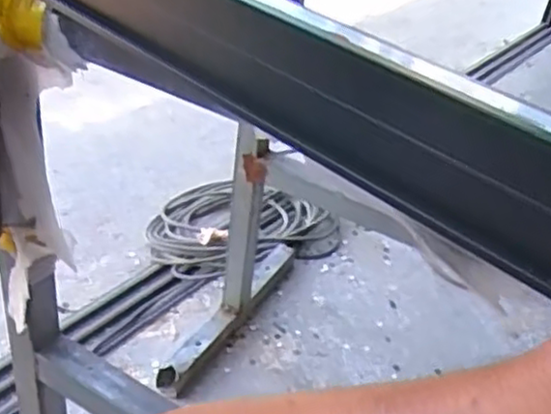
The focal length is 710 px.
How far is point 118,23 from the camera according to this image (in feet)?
1.256

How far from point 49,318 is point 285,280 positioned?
711 millimetres

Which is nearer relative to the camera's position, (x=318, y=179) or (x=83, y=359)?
(x=83, y=359)

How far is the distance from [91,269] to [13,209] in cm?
87.6

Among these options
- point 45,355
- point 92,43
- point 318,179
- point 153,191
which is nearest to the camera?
point 92,43

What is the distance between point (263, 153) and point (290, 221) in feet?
1.582

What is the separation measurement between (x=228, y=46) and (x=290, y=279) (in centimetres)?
108.1

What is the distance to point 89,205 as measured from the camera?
1.574 m

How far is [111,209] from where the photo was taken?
1598 millimetres

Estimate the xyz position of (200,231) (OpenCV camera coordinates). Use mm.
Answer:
(-156, 51, 1462)

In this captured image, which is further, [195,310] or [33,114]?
[195,310]

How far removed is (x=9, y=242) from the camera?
2.127 ft

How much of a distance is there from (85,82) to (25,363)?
166.1 cm

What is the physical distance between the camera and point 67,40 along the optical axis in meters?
0.473

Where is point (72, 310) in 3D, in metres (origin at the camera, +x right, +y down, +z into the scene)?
(-0.389, 0.199, 1.334)

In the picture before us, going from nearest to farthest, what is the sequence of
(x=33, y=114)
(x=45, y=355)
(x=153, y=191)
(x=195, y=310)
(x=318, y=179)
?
(x=33, y=114) < (x=45, y=355) < (x=318, y=179) < (x=195, y=310) < (x=153, y=191)

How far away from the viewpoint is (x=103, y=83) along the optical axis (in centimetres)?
226.2

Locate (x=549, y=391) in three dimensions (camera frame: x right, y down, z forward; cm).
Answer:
(7.3, 4.9, 19.2)

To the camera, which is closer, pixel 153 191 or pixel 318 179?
pixel 318 179

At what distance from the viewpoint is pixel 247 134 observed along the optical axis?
102.6cm

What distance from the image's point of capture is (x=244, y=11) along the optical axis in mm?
300

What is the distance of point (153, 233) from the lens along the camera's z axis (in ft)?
4.991

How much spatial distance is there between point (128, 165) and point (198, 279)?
545mm
